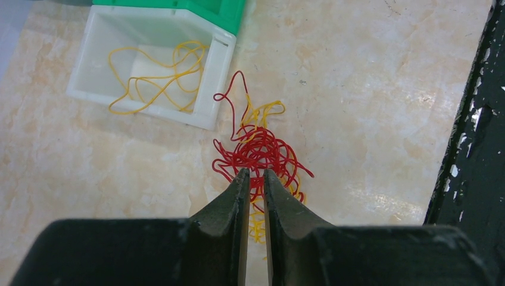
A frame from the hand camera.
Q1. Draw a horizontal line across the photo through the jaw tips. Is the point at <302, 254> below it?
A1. Yep.

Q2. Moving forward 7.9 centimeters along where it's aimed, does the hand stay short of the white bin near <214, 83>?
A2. Yep.

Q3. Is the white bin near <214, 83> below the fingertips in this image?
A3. Nope.

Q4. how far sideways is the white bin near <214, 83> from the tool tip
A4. Left: 2.0 inches.

